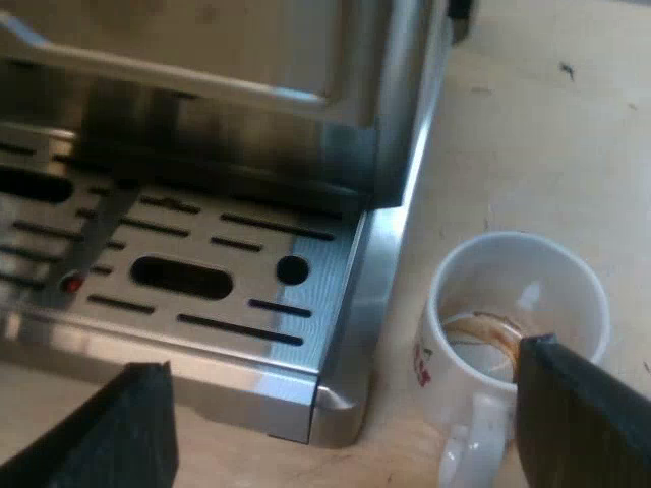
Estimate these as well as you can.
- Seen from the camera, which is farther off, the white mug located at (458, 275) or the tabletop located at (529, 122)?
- The tabletop.
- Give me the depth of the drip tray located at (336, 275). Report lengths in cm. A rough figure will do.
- ~34 cm.
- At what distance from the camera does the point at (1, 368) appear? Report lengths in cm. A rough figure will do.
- ~36 cm.
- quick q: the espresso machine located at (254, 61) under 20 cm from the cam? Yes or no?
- No.
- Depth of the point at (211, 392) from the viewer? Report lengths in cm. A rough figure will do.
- ~32 cm.
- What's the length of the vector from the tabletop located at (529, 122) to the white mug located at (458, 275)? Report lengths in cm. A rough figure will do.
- ~21 cm.
